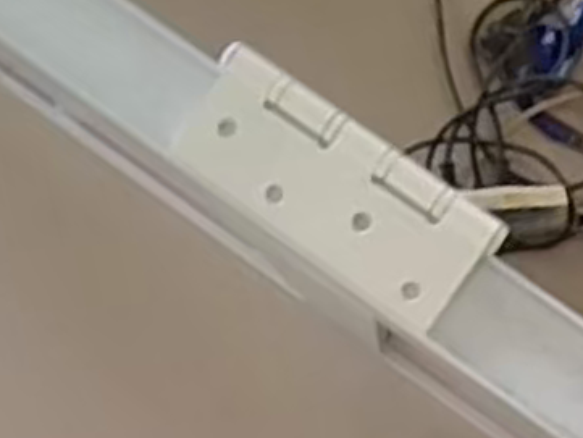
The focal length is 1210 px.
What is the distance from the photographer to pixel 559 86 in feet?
3.84

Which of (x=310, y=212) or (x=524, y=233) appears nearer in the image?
(x=310, y=212)

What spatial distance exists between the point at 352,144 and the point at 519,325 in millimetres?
77

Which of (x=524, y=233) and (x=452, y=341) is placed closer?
(x=452, y=341)

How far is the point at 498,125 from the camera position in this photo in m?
1.18

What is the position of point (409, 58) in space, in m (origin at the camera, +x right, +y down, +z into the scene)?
(0.171, -0.232, 1.741)

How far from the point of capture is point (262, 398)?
4.751 ft

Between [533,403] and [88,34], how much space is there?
18.6cm

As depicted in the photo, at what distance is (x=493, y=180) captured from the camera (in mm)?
1171

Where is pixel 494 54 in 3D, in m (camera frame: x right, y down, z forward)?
(0.200, -0.162, 1.177)

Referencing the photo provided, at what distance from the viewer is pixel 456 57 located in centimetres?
119.7

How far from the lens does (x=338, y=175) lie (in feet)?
1.26

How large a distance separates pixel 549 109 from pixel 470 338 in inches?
33.03

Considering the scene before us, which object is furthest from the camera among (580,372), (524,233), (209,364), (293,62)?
(293,62)

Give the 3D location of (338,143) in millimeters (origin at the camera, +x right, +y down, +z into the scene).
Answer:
(15, -24, 383)

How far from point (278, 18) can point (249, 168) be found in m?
1.32

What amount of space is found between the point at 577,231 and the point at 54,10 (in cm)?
82.1

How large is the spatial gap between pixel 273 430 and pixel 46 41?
1.09 meters

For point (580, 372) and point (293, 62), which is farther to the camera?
point (293, 62)

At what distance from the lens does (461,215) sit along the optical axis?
37.6cm

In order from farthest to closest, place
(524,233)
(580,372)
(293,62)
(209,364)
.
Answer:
1. (293,62)
2. (209,364)
3. (524,233)
4. (580,372)

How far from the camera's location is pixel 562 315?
0.38m

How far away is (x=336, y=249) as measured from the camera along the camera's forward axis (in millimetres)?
383
